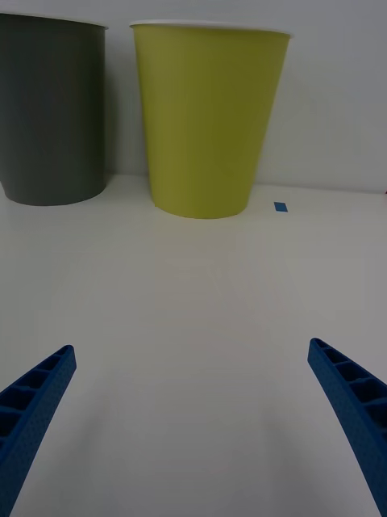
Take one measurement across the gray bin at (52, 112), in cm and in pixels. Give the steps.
Real size ≈ 22.8 cm
Edge pixels: (53, 18), (53, 205)
Size in the image = 205 - 18 = 187 px
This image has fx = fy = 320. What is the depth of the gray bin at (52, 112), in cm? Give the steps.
Distance = focal length · real size / size in the image = 320 · 22.8 / 187 = 39.0 cm
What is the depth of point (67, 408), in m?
0.21
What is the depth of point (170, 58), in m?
0.34
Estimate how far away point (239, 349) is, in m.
0.26
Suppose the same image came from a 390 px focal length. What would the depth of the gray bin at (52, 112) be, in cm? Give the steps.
Distance = focal length · real size / size in the image = 390 · 22.8 / 187 = 47.6 cm
